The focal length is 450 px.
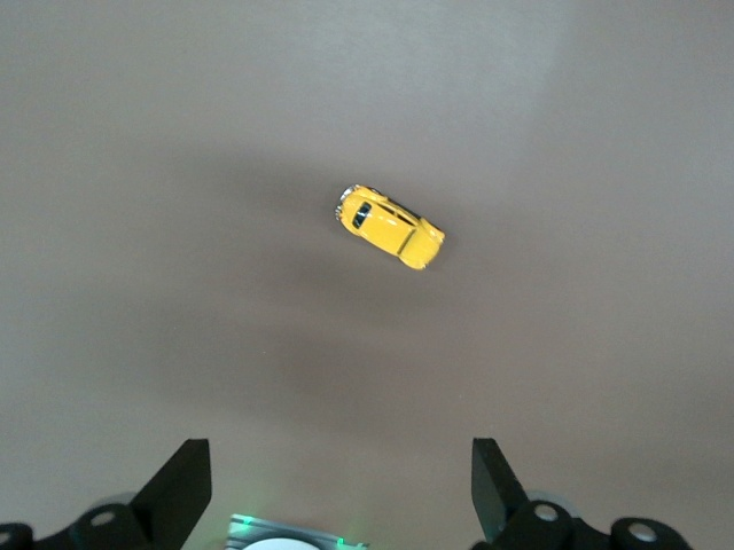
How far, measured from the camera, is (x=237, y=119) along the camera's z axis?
415 millimetres

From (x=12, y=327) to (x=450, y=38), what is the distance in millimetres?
557

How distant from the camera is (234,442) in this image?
1.830 ft

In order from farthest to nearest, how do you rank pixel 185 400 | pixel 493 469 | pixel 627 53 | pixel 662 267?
pixel 185 400 > pixel 662 267 > pixel 627 53 > pixel 493 469

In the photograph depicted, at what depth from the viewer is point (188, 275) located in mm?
473

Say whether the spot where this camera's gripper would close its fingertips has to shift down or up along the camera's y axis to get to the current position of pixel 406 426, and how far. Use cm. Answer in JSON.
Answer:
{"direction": "down", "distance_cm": 11.8}

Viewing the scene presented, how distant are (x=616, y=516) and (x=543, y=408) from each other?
22.0 centimetres

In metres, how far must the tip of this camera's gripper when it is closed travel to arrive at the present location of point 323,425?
0.401

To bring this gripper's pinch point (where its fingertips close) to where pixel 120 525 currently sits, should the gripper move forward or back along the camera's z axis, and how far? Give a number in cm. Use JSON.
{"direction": "back", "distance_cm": 6.4}

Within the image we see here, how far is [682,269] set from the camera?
18.28 inches

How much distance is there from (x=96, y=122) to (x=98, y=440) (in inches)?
15.42

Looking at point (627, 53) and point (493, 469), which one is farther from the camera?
point (627, 53)

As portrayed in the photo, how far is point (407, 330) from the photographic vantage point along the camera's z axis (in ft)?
1.623

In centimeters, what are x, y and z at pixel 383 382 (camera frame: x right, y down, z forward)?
(1.5, 12.0, 52.0)

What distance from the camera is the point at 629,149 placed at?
0.420 m

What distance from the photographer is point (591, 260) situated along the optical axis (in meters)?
0.462

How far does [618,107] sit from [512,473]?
40.1 cm

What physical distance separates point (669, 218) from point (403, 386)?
1.090 ft

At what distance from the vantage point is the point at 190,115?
0.414 m

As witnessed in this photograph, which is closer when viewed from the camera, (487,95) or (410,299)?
(487,95)

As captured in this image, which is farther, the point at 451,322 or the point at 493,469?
the point at 451,322

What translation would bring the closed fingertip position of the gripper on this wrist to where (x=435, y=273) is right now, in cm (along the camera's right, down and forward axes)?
(7.8, -6.9, 30.5)

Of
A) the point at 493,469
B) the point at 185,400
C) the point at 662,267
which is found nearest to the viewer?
the point at 493,469

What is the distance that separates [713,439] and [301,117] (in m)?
0.616

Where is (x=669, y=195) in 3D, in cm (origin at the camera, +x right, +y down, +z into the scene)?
(29.5, -8.4, 43.5)

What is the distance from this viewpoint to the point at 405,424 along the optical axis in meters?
0.543

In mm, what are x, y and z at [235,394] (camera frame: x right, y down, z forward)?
(-161, 137, 530)
